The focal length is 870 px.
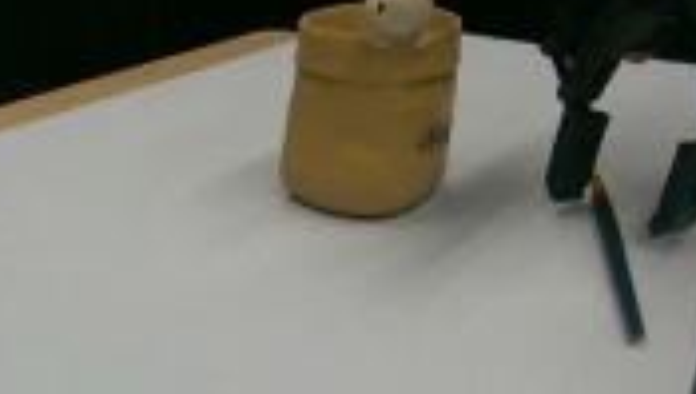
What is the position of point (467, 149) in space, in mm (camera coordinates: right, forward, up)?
(61, 479, 24)

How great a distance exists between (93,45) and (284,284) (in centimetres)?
242.2

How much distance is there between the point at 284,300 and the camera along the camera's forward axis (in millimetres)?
320

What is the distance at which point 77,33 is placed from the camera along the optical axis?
252.2 centimetres

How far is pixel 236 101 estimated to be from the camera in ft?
1.823

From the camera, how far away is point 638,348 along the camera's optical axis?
0.304m

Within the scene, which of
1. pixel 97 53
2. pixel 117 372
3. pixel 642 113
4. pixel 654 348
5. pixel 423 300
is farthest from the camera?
pixel 97 53

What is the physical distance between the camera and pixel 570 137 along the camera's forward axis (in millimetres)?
393

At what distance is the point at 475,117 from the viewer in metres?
0.533

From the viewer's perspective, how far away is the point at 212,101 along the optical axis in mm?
555

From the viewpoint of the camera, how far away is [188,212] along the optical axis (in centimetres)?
39.1

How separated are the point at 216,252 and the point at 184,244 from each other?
16mm

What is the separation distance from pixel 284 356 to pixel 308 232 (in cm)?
9.9

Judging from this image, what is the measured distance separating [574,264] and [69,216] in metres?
0.218

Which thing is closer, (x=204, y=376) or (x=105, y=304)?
(x=204, y=376)

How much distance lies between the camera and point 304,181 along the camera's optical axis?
0.394 meters

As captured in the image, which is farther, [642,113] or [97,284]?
[642,113]

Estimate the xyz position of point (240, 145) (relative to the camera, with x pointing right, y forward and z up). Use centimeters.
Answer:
(-6.1, 48.1, 2.8)

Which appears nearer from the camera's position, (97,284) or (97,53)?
(97,284)

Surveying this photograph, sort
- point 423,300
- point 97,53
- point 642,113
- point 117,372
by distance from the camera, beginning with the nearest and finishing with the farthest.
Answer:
1. point 117,372
2. point 423,300
3. point 642,113
4. point 97,53

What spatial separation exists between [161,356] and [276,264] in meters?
0.078

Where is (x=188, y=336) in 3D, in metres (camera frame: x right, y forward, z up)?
(-0.056, 0.295, -0.049)

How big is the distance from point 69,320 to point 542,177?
0.248 meters
